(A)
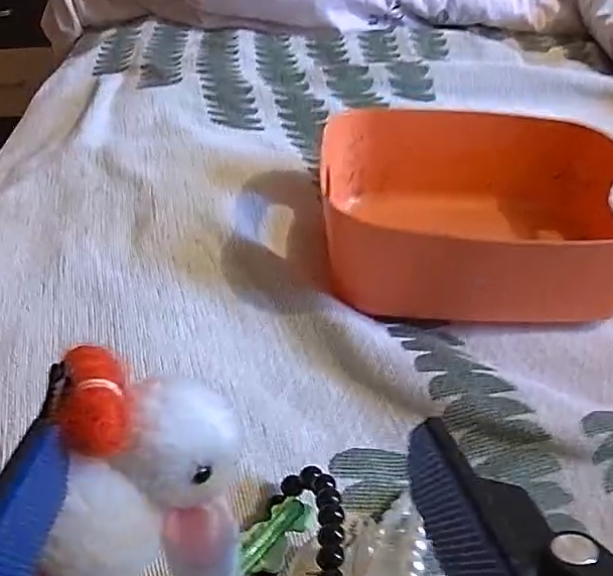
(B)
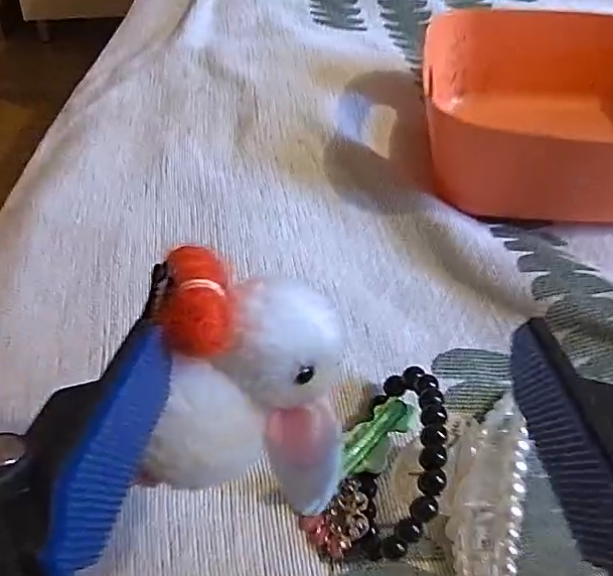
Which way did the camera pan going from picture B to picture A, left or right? right
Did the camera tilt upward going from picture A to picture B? no
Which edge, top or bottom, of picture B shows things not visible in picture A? bottom
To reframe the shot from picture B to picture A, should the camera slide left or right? right
